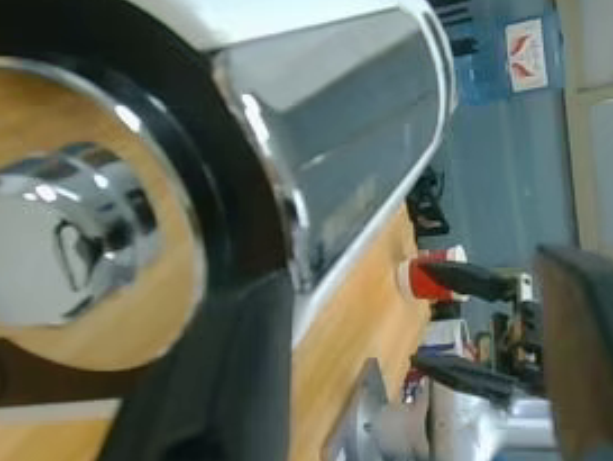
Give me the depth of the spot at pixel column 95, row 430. About 370 mm from the camera.
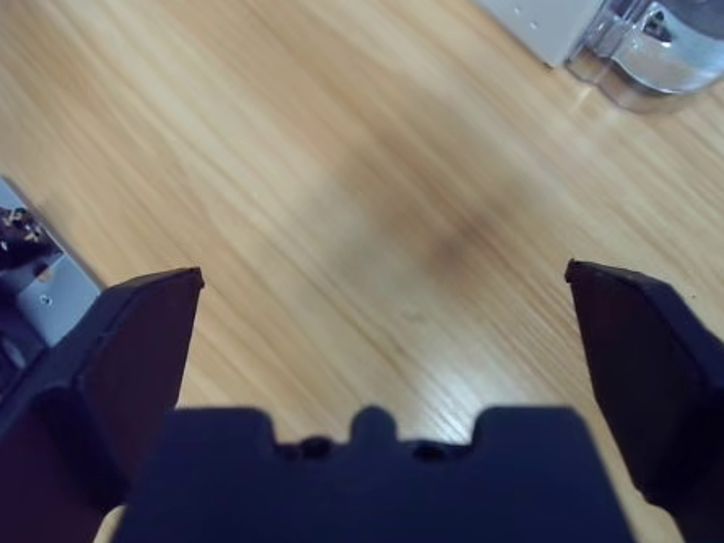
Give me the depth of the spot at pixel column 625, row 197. About 263 mm from the camera.
